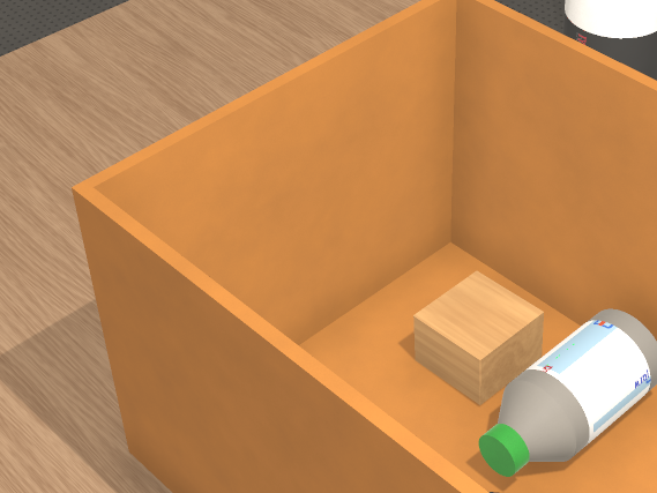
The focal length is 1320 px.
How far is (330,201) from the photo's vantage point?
0.867 metres

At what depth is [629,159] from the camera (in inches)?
31.69

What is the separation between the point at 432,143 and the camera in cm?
91.6

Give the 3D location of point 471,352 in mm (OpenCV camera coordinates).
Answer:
(92, 68, 848)

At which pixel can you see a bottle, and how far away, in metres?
(574, 393), 0.803 metres

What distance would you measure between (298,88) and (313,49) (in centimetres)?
42.4

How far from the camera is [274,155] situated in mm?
805

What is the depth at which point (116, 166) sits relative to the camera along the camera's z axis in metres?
0.727

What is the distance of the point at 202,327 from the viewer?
673mm

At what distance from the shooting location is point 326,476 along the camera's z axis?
0.647 meters

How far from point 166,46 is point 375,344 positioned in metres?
0.430

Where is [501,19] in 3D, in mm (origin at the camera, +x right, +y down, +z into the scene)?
(110, -144, 832)

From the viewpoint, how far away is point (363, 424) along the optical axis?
58.9 centimetres

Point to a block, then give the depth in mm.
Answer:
(478, 336), 859 mm

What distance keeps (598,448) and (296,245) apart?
0.234 m
